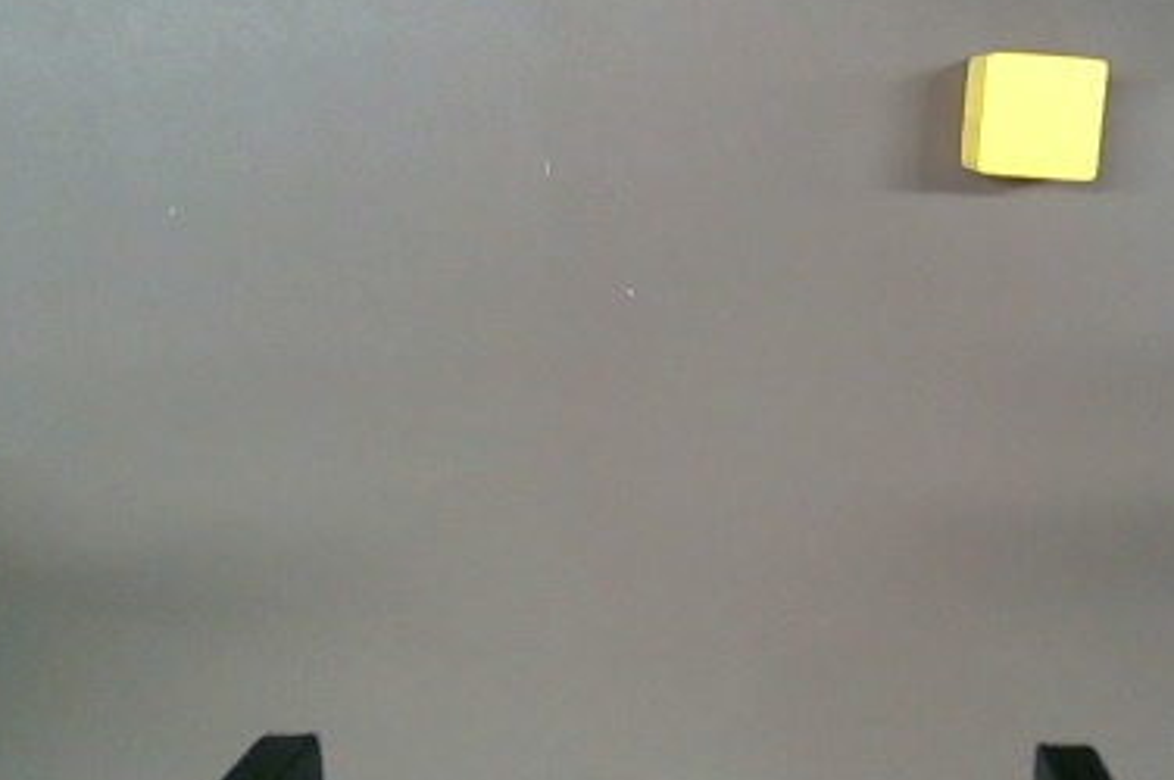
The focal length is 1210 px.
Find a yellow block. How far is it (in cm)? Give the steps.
Location: (1028, 104)
Edge pixels: (964, 112), (1101, 121)
Apparent size = sqrt((1101 - 964)^2 + (121 - 112)^2) = 137 px
Physical size: about 5.6 cm
Distance = focal length * physical size / apparent size = 1210 * 5.6 / 137 = 49.5 cm
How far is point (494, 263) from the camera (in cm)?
55.6
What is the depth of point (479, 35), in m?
0.537
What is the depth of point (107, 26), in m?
0.537
